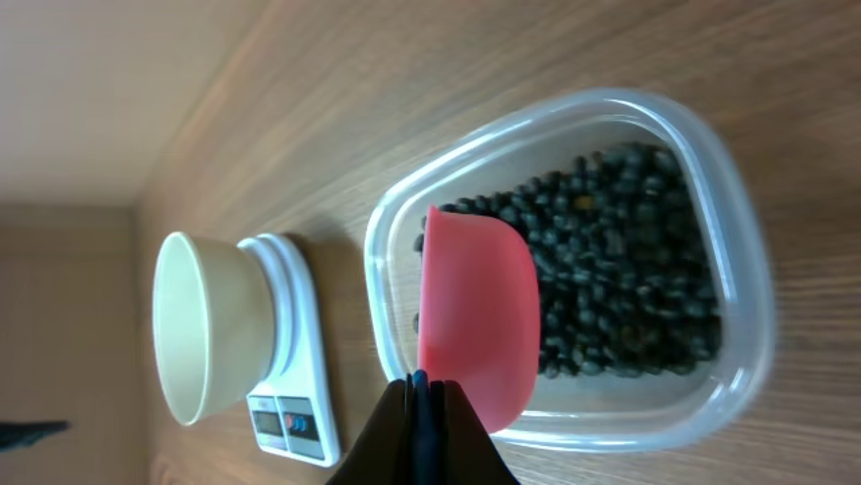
Query: Can you tell me the distance from the gripper's fingers to the bowl seen at (599, 412)? No need to be exact.
Result: 15 centimeters
Query: Can you tell me the distance from the gripper's fingers to the pink scoop? No need to be exact.
Result: 3 centimeters
Query: Can you tell me the distance from the gripper's fingers to the scale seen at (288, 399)? No need to be exact.
Result: 36 centimeters
